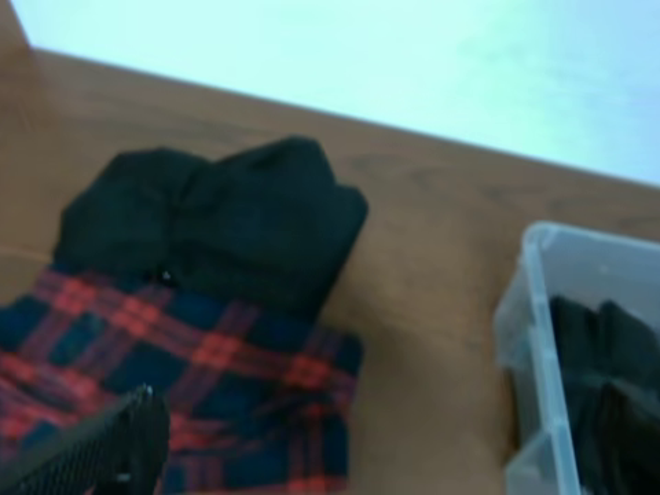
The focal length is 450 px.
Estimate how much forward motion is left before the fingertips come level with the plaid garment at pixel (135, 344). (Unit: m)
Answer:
0.236 m.
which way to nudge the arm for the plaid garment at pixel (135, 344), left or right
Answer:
Left.
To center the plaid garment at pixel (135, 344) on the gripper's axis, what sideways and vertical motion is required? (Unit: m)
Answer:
0.204 m left, 0.171 m down.
